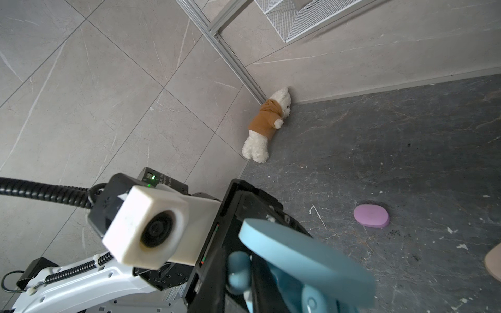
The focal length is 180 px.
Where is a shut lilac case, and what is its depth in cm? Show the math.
Location: (371, 215)
Edge pixels: (371, 204), (371, 227)
Size in the image = 227 − 204 = 23 px
True size ≈ 4.5 cm
Distance from the camera = focal length × true size / size in the image = 180 × 4.5 / 23 = 35.2 cm
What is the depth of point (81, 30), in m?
0.492
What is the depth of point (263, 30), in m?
0.592
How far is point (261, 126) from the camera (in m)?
0.710
